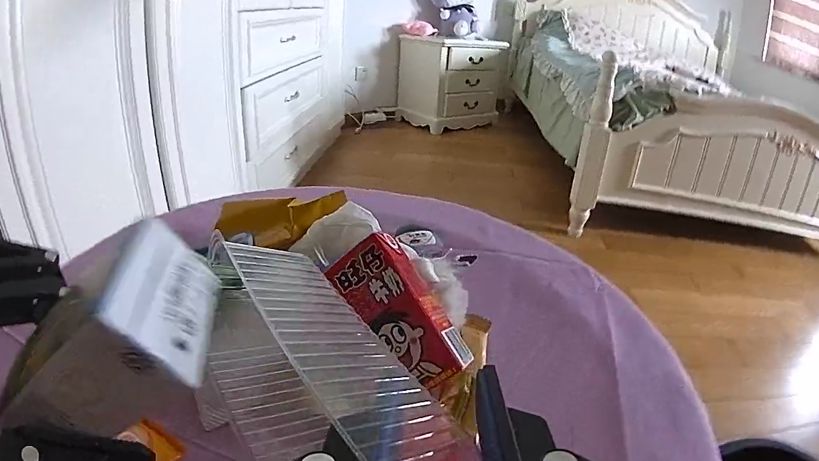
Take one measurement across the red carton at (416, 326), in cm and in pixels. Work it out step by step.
Physical size ≈ 9.1 cm
Opposite edges: (353, 249), (455, 373)
Apparent size = √((455 − 353)² + (373 − 249)²) = 161 px
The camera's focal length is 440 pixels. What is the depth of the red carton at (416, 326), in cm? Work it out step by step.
Distance = focal length × physical size ÷ apparent size = 440 × 9.1 ÷ 161 = 24.9 cm
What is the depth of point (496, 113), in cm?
290.9
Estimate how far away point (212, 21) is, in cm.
88.9
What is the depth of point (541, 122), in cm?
227.0
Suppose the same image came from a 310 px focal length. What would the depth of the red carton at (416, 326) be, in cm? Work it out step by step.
Distance = focal length × physical size ÷ apparent size = 310 × 9.1 ÷ 161 = 17.5 cm
